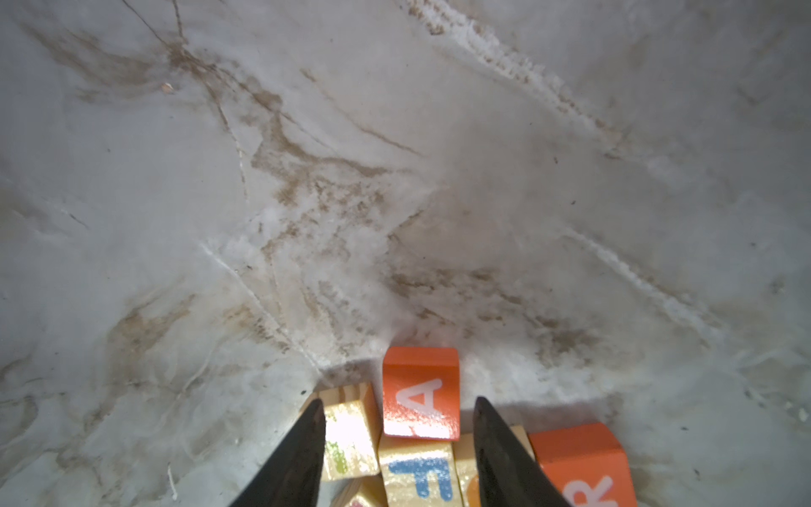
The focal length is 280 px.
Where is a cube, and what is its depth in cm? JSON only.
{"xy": [418, 469], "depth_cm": 11.2}
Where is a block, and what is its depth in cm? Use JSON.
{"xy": [420, 372], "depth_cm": 10.8}
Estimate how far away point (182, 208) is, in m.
0.132
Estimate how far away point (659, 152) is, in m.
0.104
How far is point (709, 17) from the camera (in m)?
0.099
